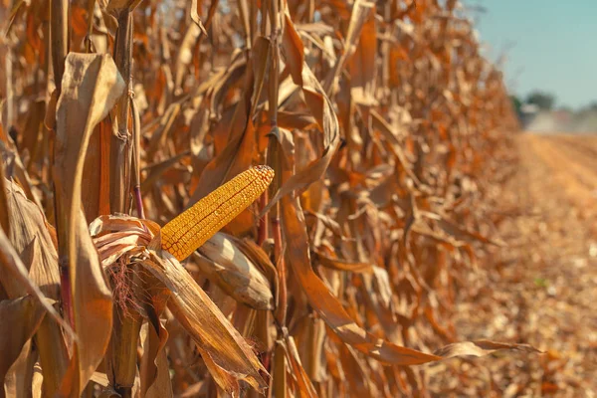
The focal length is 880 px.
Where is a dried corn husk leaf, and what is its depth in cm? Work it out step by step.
Pixel: (207, 325)
Edge pixels: (150, 250), (258, 389)
Size in pixels = sqrt((258 - 150)**2 + (389 - 250)**2) = 176 px
Real size ~ 19.5 cm
Depth = focal length * real size / size in pixels = 880 * 19.5 / 176 = 97.5 cm
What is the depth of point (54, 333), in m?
0.93
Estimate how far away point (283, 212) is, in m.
1.26
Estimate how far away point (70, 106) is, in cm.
89.8
